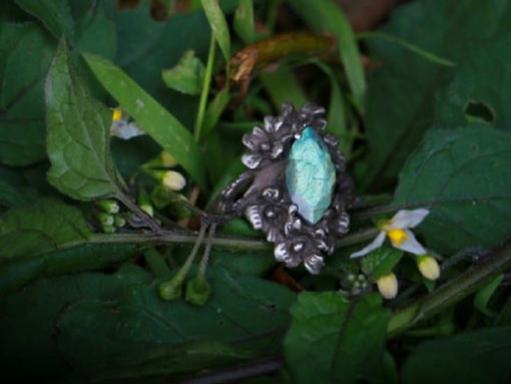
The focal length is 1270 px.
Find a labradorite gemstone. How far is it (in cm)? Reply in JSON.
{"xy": [310, 175], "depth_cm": 20.3}
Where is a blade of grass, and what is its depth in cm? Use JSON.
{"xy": [150, 116], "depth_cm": 21.9}
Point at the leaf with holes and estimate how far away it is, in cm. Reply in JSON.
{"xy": [480, 186], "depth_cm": 21.3}
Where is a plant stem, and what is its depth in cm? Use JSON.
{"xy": [479, 271], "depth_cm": 20.2}
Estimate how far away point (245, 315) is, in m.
0.205
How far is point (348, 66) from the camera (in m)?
0.249
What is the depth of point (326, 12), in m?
0.253
